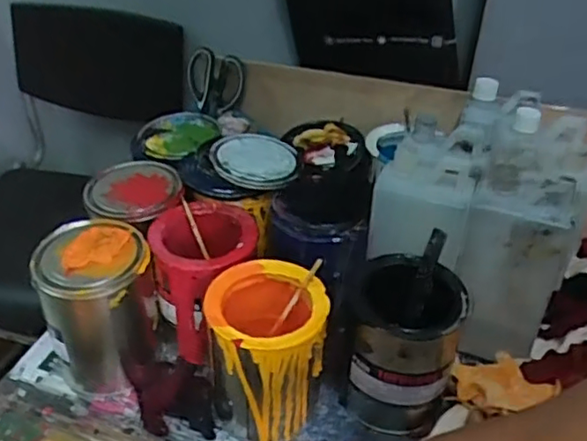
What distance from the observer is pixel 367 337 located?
54.2 cm

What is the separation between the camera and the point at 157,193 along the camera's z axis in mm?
684

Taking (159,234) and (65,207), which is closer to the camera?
(159,234)

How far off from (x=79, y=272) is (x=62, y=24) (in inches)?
23.86

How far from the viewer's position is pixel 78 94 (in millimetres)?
1076

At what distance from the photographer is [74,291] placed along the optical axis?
557mm

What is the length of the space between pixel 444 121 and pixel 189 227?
1.420 feet

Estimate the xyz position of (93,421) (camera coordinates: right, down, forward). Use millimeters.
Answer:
(-197, 198, 610)

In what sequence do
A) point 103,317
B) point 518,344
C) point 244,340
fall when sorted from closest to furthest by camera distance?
point 244,340 < point 103,317 < point 518,344

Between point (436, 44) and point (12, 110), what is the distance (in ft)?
2.521

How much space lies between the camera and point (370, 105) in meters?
0.857

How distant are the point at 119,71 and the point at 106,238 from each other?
1.782ft

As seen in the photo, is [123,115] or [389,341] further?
[123,115]

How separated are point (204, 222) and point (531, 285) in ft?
1.120

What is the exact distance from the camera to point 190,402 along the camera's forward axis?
616mm

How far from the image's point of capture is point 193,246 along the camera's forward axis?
650 millimetres

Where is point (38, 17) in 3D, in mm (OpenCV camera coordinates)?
(-417, -332, 1011)

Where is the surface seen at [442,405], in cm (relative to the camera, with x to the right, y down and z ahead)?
(14.5, 18.0, 60.2)

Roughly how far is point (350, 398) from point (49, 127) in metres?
0.801

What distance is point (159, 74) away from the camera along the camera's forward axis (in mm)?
1036

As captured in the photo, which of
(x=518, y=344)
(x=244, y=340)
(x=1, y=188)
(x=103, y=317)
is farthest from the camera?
(x=1, y=188)

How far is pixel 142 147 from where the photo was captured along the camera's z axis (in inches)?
29.62

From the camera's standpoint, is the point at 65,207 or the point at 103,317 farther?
the point at 65,207
